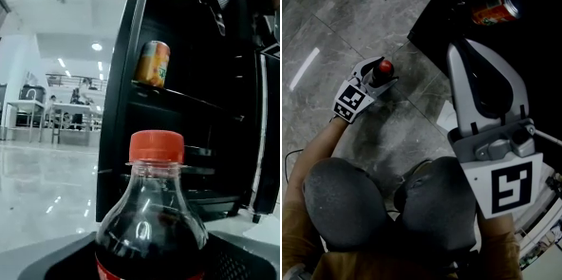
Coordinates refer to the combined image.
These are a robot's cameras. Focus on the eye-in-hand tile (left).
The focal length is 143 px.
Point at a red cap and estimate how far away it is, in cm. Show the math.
Pixel: (156, 146)
Opposite edges: (156, 130), (156, 161)
Apparent size = 161 - 130 = 31 px
Actual size ≈ 2.1 cm
Distance = focal length · actual size / apparent size = 143 · 2.1 / 31 = 9.7 cm
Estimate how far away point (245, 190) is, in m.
0.315
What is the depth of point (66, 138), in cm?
265.8
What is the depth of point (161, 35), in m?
0.352
